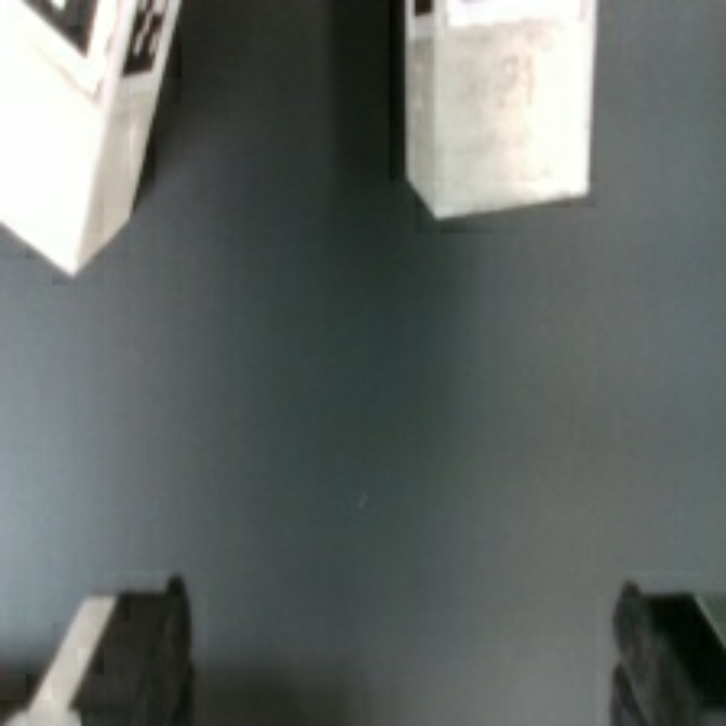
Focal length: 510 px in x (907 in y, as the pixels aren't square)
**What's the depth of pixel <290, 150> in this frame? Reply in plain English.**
Pixel <290, 150> sits about 12.0 centimeters away.

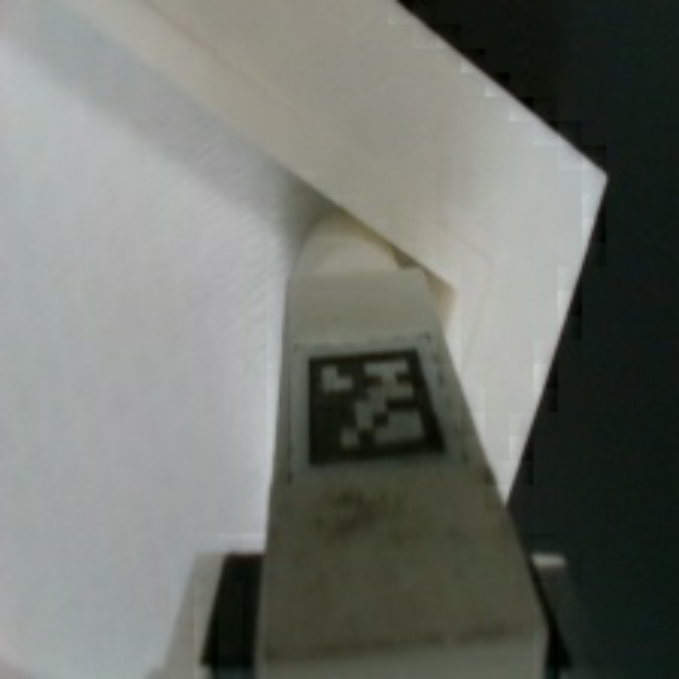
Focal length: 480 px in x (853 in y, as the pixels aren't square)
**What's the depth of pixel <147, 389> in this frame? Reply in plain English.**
Pixel <147, 389> sits about 13.9 centimeters away.

